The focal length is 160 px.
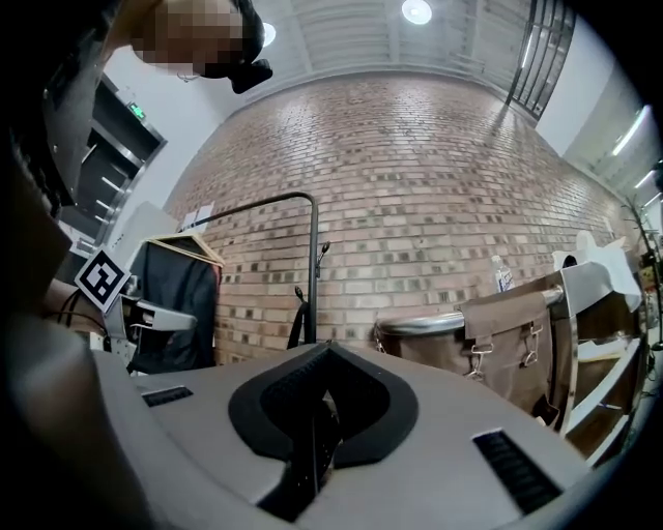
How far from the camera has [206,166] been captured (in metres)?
1.566

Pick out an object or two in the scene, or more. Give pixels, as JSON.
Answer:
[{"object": "bag", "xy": [518, 330]}]

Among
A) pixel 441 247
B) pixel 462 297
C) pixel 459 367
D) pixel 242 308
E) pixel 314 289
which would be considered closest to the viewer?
pixel 459 367

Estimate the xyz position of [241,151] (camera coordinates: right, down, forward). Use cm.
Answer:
(-100.8, -127.4, 139.5)

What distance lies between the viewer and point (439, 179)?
0.756 metres

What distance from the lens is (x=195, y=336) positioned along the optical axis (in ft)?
1.994

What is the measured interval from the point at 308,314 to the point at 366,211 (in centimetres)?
59.7

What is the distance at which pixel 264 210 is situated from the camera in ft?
3.089

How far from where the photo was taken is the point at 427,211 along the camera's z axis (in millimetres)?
707

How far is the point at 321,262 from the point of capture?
2.405 ft

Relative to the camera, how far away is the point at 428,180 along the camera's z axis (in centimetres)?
76.8

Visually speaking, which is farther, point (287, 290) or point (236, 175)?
point (236, 175)

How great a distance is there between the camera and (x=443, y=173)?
76.6cm

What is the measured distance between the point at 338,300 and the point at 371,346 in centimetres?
23.1

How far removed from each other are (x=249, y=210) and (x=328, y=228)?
0.619 metres

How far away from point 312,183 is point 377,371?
104.3 cm

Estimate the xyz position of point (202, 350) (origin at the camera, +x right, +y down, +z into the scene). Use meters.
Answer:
(-0.661, 0.444, 0.607)

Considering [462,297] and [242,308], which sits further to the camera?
[242,308]
